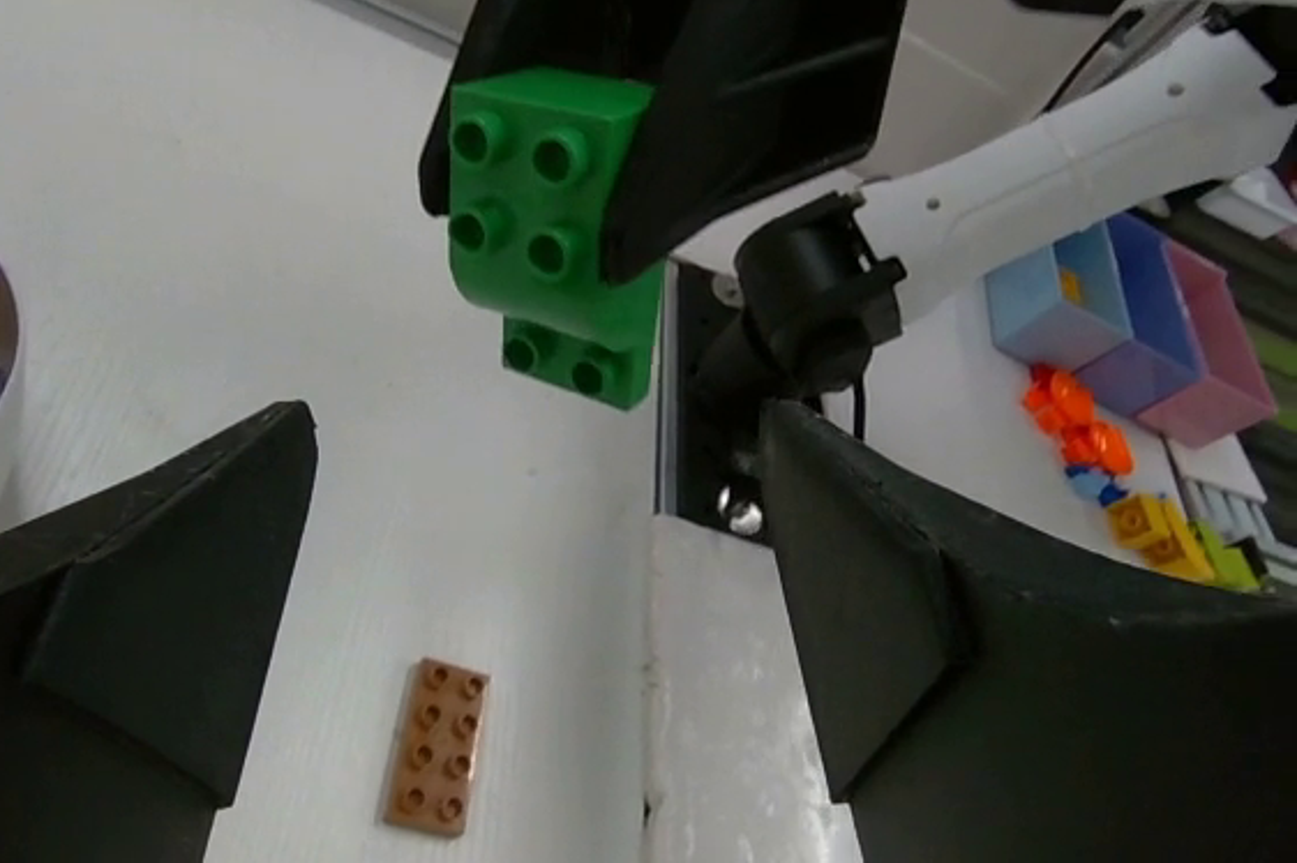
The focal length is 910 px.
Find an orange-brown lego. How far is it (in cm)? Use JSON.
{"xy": [448, 695], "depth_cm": 38.3}
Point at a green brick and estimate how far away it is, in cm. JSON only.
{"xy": [541, 137], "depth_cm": 14.7}
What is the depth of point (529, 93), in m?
0.16
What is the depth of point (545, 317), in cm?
16.8
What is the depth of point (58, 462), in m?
0.38
